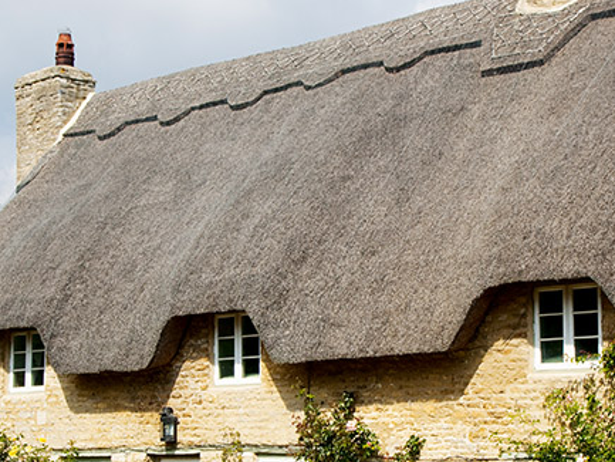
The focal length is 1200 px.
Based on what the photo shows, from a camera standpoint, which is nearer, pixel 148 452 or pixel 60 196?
pixel 148 452

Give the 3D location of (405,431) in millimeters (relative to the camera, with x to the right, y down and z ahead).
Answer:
(1080, 2211, 13118)

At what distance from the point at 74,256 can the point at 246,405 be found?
4.09 metres

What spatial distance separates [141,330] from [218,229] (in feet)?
5.44

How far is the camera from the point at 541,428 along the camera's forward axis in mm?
12029

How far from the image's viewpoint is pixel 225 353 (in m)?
15.2

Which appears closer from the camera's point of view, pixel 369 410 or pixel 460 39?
pixel 369 410

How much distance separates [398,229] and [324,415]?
2306 mm

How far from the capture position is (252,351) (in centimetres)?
1503

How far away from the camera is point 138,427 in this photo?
15.9 m

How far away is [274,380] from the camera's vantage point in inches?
570

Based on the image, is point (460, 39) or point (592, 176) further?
point (460, 39)

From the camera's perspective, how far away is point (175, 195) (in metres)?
17.7

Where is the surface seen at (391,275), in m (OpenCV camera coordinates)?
(0.92, 0.49, 13.16)

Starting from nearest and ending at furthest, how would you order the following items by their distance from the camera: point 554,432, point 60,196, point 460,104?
1. point 554,432
2. point 460,104
3. point 60,196

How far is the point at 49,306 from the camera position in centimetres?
1673

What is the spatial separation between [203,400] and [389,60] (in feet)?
18.3

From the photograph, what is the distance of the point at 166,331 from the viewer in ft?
49.9

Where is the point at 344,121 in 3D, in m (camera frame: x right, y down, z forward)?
(0.51, -1.51, 16.60)

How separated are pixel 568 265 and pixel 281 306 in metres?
3.79

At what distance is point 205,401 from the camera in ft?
49.9

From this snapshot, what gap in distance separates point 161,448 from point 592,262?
679cm

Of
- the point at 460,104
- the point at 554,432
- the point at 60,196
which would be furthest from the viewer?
the point at 60,196
